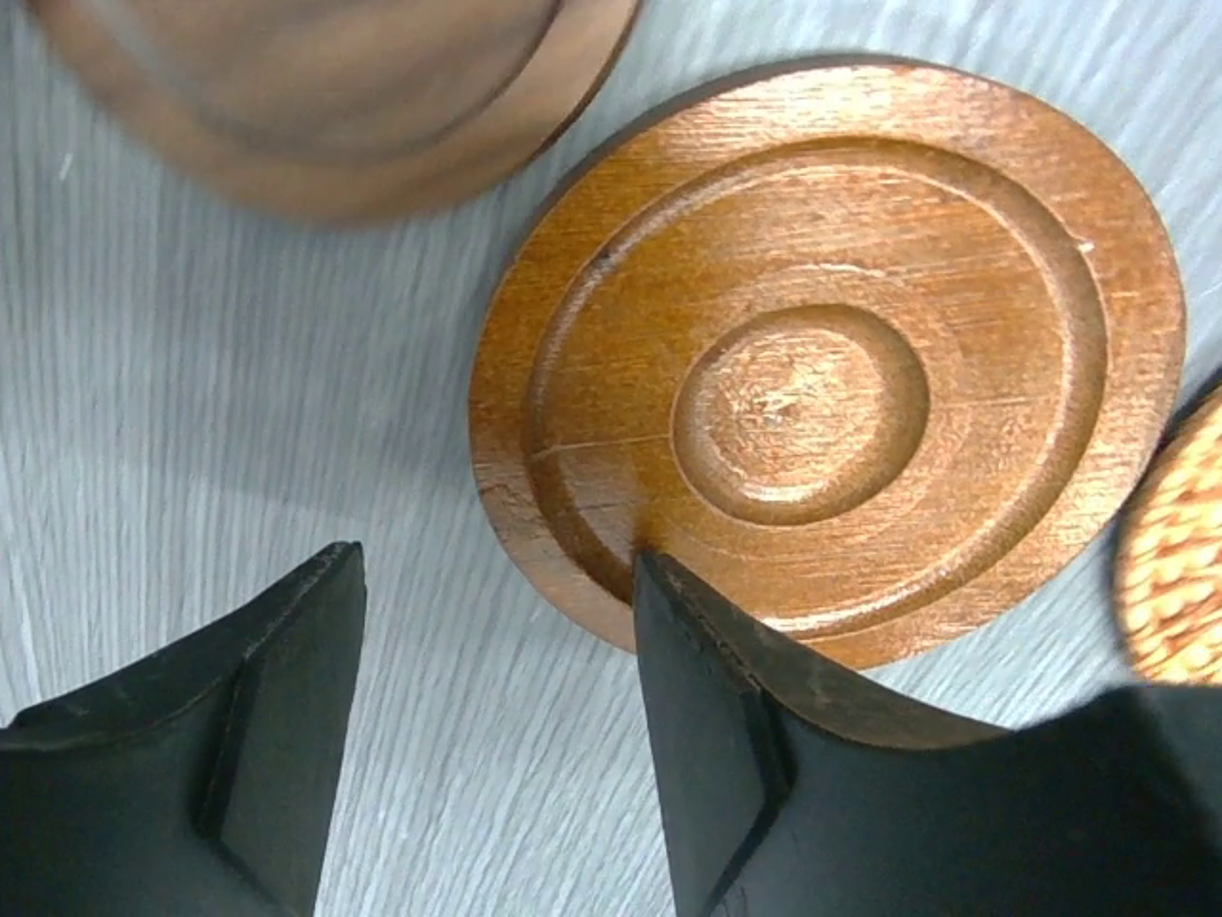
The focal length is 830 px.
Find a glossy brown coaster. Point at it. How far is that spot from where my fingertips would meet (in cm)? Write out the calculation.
Where the fingertips would meet: at (495, 563), depth ≈ 14.9 cm
Glossy brown coaster: at (829, 383), depth ≈ 13.4 cm
Forward = object depth − fingertip depth = 13.4 − 14.9 = -1.5 cm
Right of the fingertips ≈ 5.5 cm
Down from the fingertips ≈ -3.1 cm
Straight-line distance = √(forward² + right² + down²) = √((-1.5)² + 5.5² + (-3.1)²) = 6.5 cm
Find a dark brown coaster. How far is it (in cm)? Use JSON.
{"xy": [329, 96], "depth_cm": 11.7}
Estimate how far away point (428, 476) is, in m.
0.154
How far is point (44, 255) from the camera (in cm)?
13.6
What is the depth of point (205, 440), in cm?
15.3
